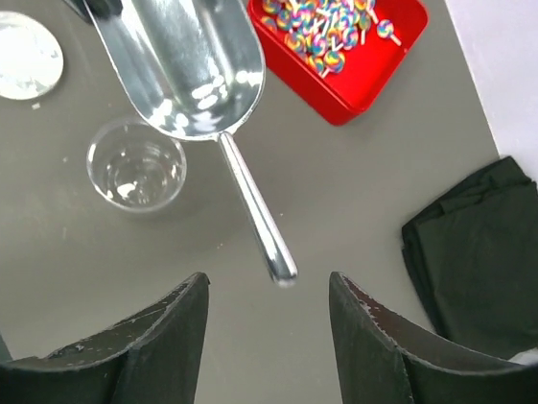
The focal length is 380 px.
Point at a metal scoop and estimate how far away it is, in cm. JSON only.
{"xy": [186, 57], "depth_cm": 16.0}
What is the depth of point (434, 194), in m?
0.55
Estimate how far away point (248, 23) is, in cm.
15.1
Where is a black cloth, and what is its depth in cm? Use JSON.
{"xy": [486, 263], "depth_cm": 52.0}
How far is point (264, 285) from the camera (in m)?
0.46
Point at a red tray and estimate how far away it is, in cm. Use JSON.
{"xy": [339, 96], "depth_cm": 44.3}
